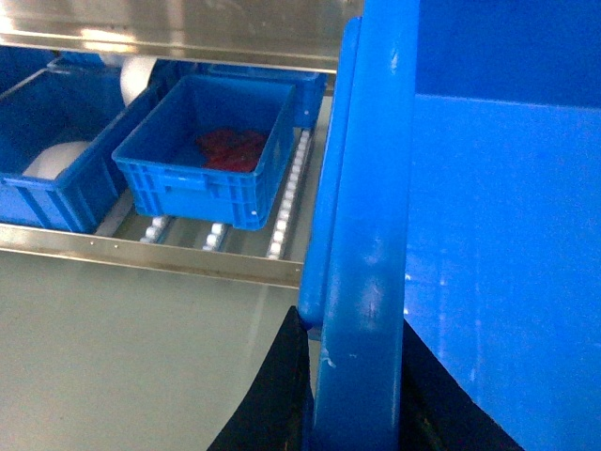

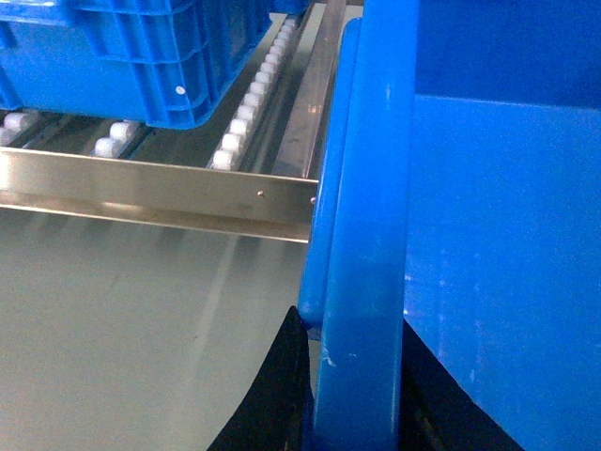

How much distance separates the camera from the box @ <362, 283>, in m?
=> 0.072
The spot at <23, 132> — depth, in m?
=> 0.480
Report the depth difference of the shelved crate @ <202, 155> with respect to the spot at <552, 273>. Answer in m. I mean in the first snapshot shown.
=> 0.767
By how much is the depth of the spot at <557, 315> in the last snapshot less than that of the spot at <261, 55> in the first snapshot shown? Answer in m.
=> 0.305
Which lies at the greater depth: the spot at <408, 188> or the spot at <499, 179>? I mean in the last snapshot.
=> spot at <499, 179>
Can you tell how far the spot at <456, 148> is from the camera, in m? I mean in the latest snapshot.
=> 0.265
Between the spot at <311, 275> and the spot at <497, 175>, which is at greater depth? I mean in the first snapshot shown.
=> spot at <497, 175>
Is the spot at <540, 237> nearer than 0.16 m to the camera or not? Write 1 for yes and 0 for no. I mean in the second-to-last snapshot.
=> 0
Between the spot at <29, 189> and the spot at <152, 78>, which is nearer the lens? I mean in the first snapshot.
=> spot at <29, 189>
